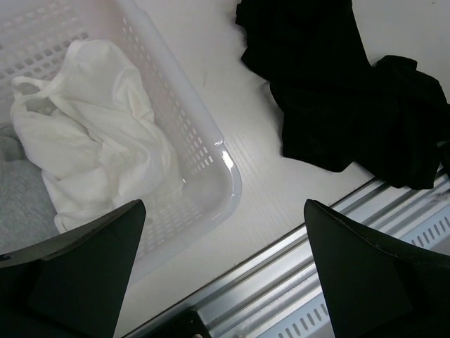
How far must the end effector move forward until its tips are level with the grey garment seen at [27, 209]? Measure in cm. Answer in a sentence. Measured along the approach axis, the fingertips are short of the grey garment seen at [27, 209] by 5.2 centimetres.
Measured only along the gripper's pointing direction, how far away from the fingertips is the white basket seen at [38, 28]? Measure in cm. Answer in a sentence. Only counting the approach direction, the white basket seen at [38, 28] is forward of the fingertip plane by 19.0 centimetres.
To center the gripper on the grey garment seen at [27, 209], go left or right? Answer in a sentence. To reach the grey garment seen at [27, 209], the hand has to go left.
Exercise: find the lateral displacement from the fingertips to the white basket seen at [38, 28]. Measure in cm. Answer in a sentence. Centering the tool tip on the white basket seen at [38, 28] calls for a sideways translation of 17.9 centimetres left.
